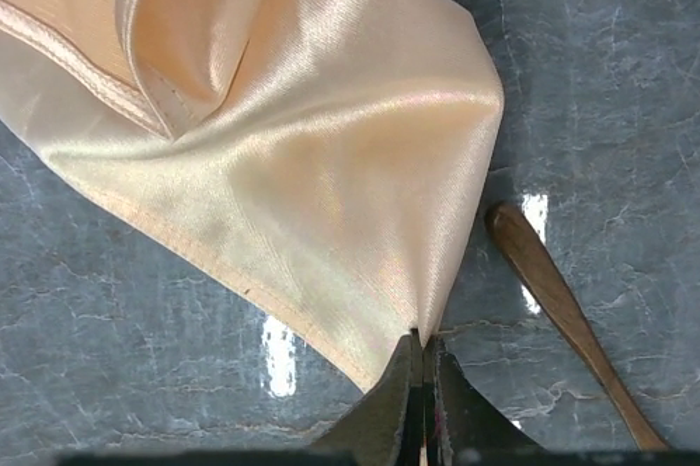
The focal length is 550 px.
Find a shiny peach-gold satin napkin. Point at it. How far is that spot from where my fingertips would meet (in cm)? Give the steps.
Where the fingertips would meet: at (425, 347), depth ≈ 14.9 cm
Shiny peach-gold satin napkin: at (264, 97), depth ≈ 15.6 cm
Forward = object depth - fingertip depth = 15.6 - 14.9 = 0.7 cm
Right of the fingertips ≈ -4.6 cm
Down from the fingertips ≈ -7.0 cm
Total distance = √(forward² + right² + down²) = √(0.7² + (-4.6)² + (-7.0)²) = 8.4 cm
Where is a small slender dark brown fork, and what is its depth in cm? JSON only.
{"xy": [516, 240], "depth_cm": 16.3}
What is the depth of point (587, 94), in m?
0.159
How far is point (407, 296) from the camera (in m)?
0.161
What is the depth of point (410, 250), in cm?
15.8
